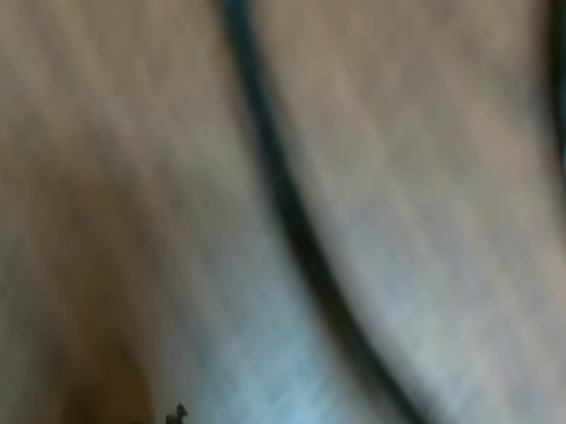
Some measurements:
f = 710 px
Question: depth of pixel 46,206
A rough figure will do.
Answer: approx. 10 centimetres

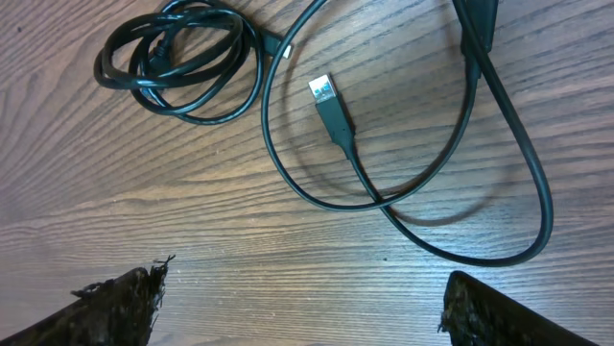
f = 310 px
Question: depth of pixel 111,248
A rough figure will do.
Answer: approx. 31 centimetres

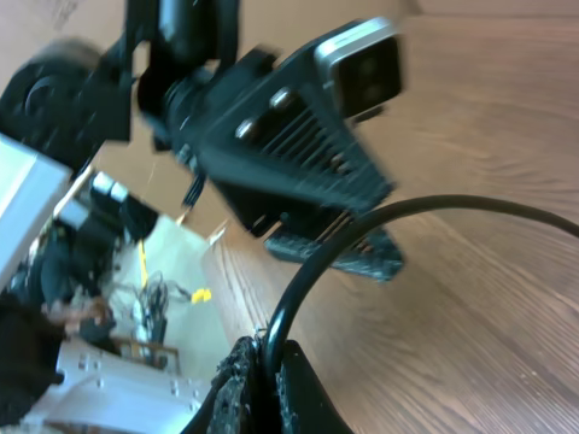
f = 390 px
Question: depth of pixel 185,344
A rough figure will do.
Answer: approx. 239 centimetres

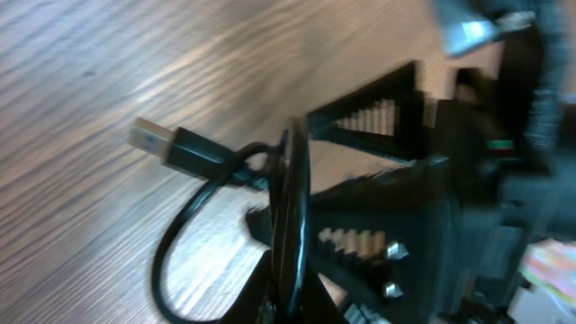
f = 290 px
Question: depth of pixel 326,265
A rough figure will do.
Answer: approx. 12 centimetres

